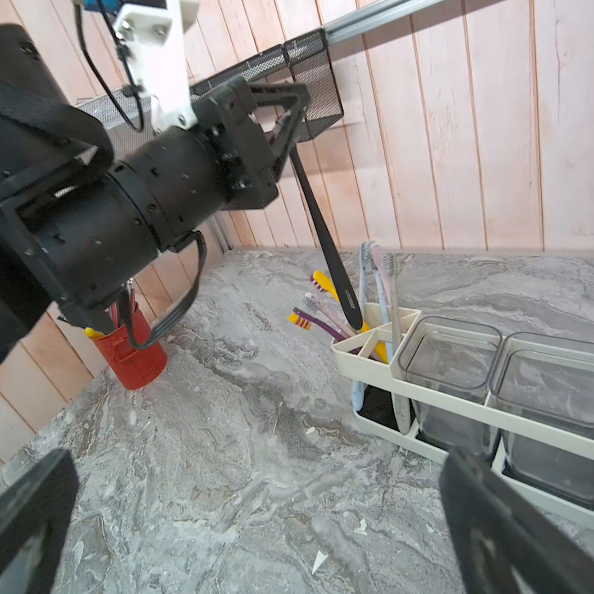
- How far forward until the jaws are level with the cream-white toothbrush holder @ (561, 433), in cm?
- 12.7 centimetres.
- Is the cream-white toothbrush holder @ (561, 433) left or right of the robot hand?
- Right.
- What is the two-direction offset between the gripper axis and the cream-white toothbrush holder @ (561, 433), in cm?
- Right: 21.3 centimetres, down: 13.8 centimetres.
